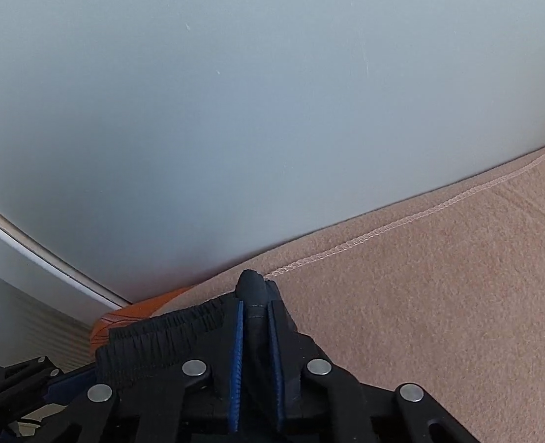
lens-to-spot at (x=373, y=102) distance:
20.2 centimetres.
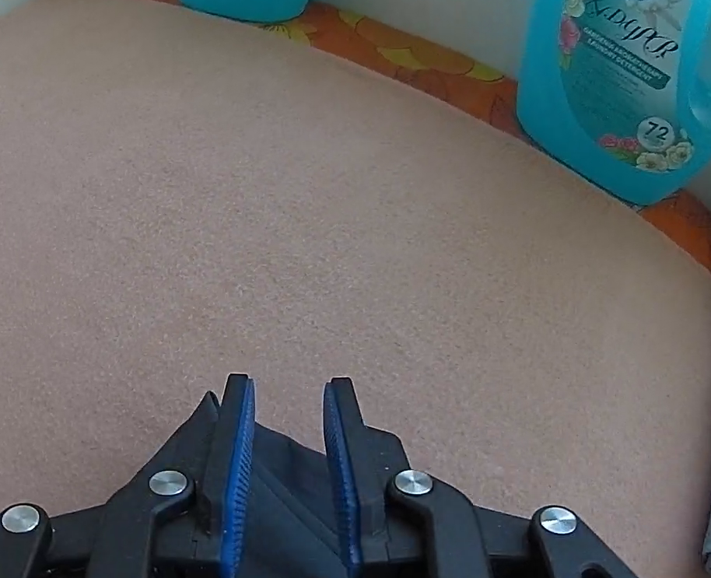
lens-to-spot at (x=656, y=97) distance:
23.6 centimetres.
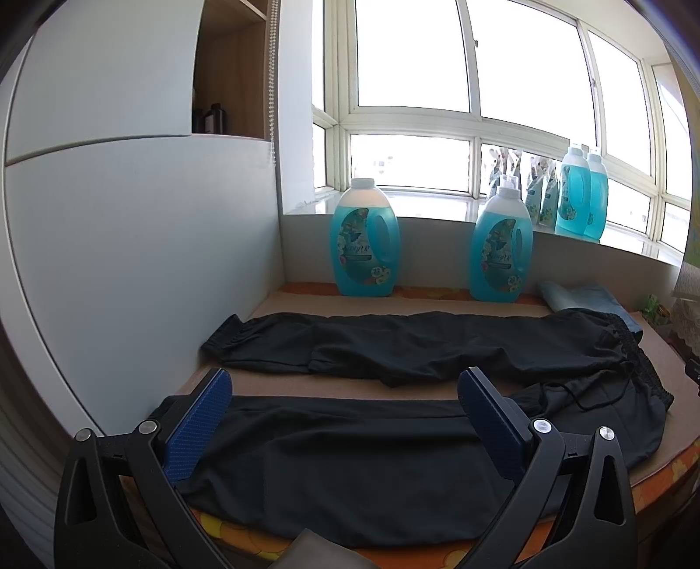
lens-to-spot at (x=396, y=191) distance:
131.4 centimetres.
